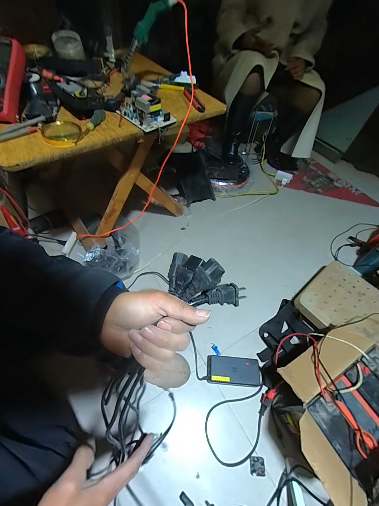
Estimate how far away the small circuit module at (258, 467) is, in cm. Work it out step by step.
Edge pixels: (257, 456), (257, 476)
Physical size ≈ 5.9 cm
Apparent size = 476 - 456 = 20 px
Focal length ≈ 220 px
Depth = focal length × physical size / apparent size = 220 × 5.9 / 20 = 64.9 cm
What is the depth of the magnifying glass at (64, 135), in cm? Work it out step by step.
Edge pixels: (40, 133), (82, 133)
Physical size ≈ 9.9 cm
Apparent size = 82 - 40 = 42 px
Depth = focal length × physical size / apparent size = 220 × 9.9 / 42 = 51.9 cm
